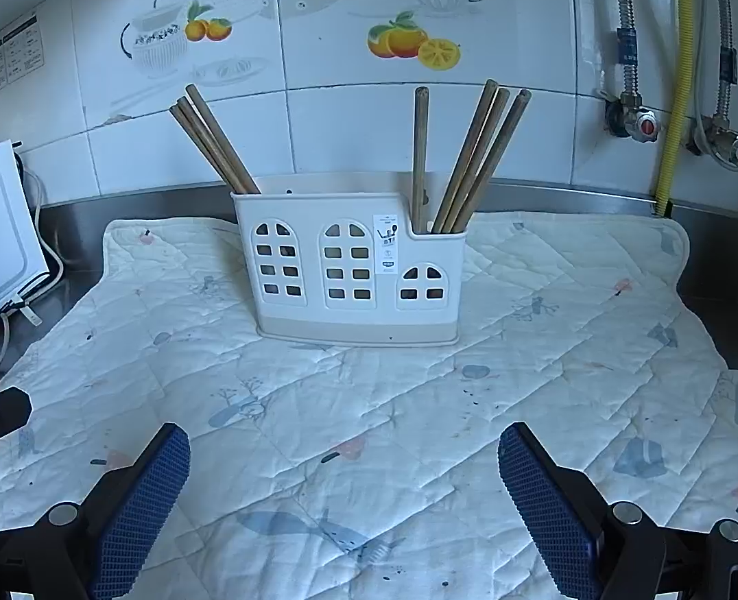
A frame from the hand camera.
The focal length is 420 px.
Query: How far do you reckon the white plastic utensil holder at (353, 275) is from the quilted white mat at (377, 430)?
Result: 13.0 cm
Query: what is distance of the white plastic utensil holder at (353, 275) to the camera
Result: 35.2 cm
Query: Guess how far the quilted white mat at (377, 430) is from the lens.
Result: 29.4 cm
Query: camera to the surface at (379, 293) longer than camera to the surface at (246, 417)? (Y/N)
Result: Y
Query: how about the surface at (220, 350), is it farther than 30 cm from the camera
(Y/N)
Result: Y
